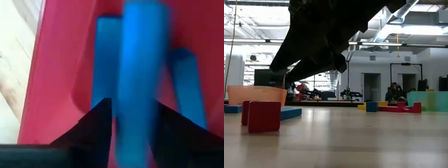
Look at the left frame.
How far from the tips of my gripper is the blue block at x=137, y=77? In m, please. 0.035 metres
